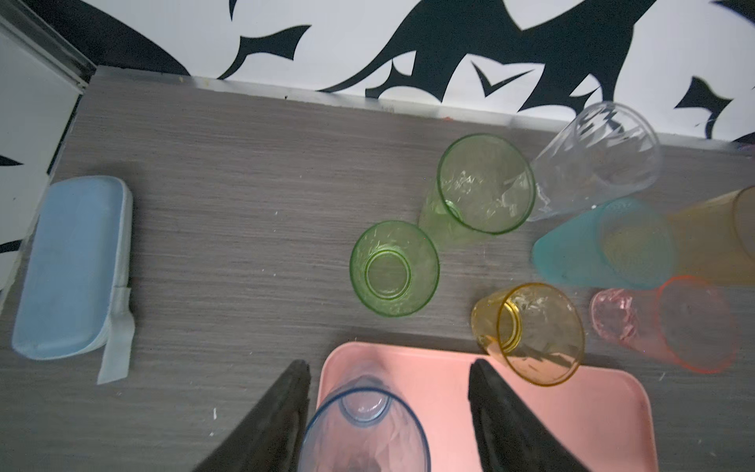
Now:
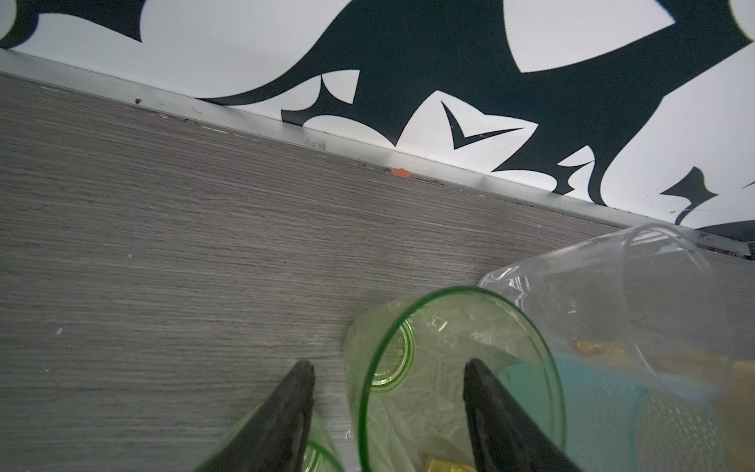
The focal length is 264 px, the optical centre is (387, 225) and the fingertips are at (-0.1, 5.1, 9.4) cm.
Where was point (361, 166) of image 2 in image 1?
[420, 118]
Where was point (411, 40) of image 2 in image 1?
[447, 24]
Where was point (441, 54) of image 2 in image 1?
[466, 28]
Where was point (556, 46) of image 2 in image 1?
[542, 7]
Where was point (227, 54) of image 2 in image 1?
[337, 57]
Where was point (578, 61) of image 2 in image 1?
[561, 13]
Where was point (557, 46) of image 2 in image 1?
[542, 6]
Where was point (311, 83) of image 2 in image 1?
[385, 66]
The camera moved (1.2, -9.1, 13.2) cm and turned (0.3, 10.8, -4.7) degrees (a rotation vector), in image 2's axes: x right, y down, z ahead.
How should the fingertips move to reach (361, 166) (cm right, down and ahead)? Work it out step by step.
Same point in image 1: (420, 118)
Lens distortion: small, but non-square pixels can throw off triangulation
Depth: about 26.0 cm
Right of the camera: about -2.5 cm
Down from the camera: about -5.4 cm
Offset = (right, down, depth) - fingertips = (-2.5, -5.4, 26.0) - (-0.1, 5.1, 9.4) = (-2.4, -10.5, 16.6) cm
If I closed now, would that point be between the fingertips? no
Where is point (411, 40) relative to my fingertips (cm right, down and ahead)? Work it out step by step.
Same point in image 1: (447, 24)
Lens distortion: small
Without the rotation = (447, 24) rotated by (-0.3, -10.8, 4.7) degrees = (412, 35)
Disparity in y = 35 - 40 = -5 px, too small to triangulate
Depth: about 18.6 cm
Right of the camera: about 1.7 cm
Down from the camera: about -12.2 cm
Offset = (right, down, depth) - fingertips = (1.7, -12.2, 18.6) - (-0.1, 5.1, 9.4) = (1.8, -17.3, 9.2) cm
If I closed now, would that point be between the fingertips? no
